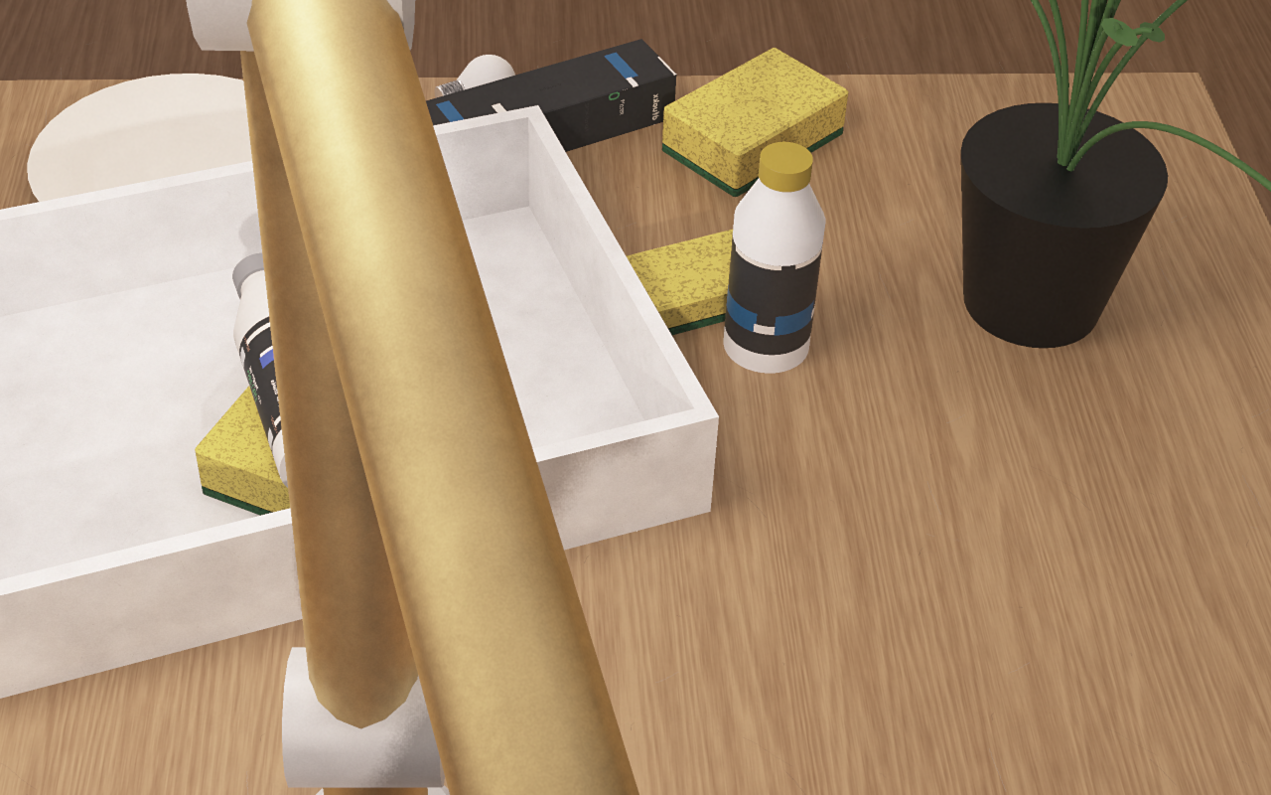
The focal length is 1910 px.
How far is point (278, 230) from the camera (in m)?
0.641
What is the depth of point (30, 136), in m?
1.304
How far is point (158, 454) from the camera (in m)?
1.089
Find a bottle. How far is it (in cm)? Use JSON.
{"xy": [775, 263], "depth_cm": 109.9}
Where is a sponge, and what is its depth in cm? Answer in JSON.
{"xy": [752, 118], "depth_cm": 128.3}
